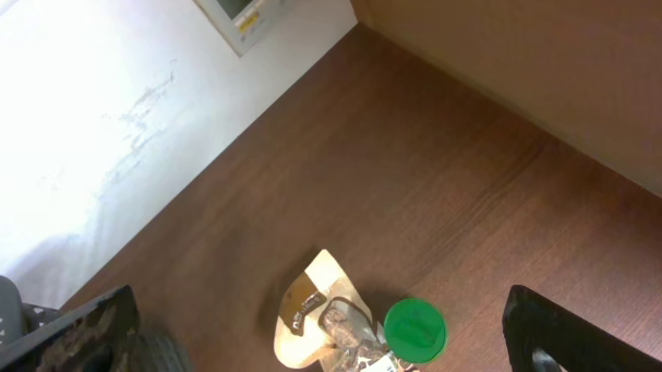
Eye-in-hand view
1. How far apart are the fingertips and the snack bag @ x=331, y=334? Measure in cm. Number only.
38.8
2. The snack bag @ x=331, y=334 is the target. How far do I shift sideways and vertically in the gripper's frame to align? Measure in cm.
0.7 right; 29.7 down
